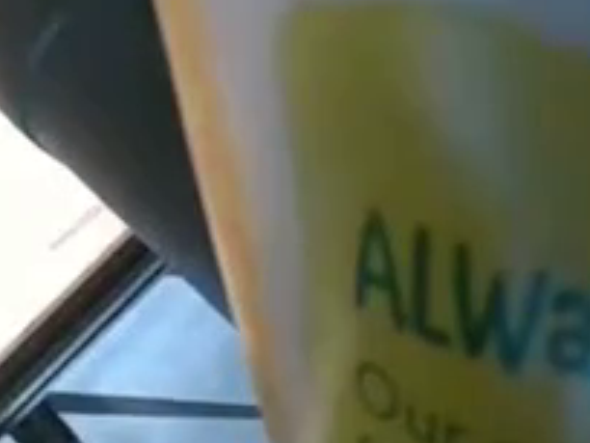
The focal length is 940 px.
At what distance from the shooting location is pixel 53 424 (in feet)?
1.671

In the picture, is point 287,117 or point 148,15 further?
point 148,15

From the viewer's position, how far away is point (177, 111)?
0.269 meters

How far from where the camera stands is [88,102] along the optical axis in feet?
0.910

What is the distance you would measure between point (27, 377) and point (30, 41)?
0.251 meters

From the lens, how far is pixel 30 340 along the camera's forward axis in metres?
0.495

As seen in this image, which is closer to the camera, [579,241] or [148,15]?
[579,241]

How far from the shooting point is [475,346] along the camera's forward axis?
0.196 ft

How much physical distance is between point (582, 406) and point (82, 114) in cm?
23.8

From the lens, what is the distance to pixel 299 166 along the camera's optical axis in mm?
67

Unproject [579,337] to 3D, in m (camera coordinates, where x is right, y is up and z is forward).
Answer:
(0.017, -0.007, 0.055)

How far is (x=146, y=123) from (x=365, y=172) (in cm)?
21.3

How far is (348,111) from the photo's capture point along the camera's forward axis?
6.3cm

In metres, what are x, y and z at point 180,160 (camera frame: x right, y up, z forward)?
(-0.028, 0.016, 0.267)

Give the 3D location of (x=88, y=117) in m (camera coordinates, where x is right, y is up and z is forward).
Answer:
(-0.053, 0.028, 0.278)

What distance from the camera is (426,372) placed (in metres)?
0.062

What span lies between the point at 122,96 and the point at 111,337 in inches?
9.71

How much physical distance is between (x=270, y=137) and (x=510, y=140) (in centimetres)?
1.9

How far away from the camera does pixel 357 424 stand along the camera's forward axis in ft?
0.221

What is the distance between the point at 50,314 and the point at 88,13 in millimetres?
247
